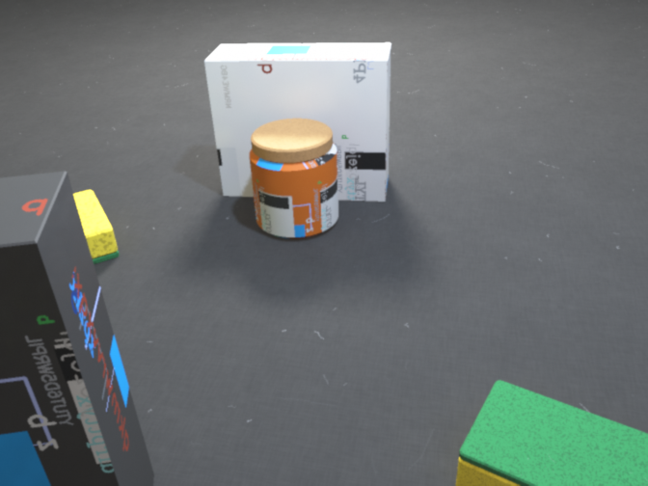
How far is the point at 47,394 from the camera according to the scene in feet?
0.915

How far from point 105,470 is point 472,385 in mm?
270

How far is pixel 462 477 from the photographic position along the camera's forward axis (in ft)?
1.255

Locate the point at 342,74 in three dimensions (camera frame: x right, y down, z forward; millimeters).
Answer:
(19, -169, 634)

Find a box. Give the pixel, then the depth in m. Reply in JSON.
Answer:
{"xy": [304, 92], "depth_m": 0.649}

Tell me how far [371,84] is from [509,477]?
0.406 meters

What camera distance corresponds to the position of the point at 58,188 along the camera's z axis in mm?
276

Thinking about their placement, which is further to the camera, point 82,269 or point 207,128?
point 207,128

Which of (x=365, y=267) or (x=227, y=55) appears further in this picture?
(x=227, y=55)

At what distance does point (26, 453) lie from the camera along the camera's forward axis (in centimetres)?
29.6

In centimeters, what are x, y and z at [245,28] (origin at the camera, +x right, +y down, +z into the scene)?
(-17.4, -47.5, 138.8)

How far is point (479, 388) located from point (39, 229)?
33.6cm

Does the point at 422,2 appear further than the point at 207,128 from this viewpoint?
Yes

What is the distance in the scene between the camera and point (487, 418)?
1.295ft

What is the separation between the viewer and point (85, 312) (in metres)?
0.293

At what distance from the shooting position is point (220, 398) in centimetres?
46.6

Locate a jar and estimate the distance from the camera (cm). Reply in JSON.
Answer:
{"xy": [294, 177], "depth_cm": 60.3}

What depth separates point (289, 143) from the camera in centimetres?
60.5

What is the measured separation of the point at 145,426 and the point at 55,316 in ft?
0.702
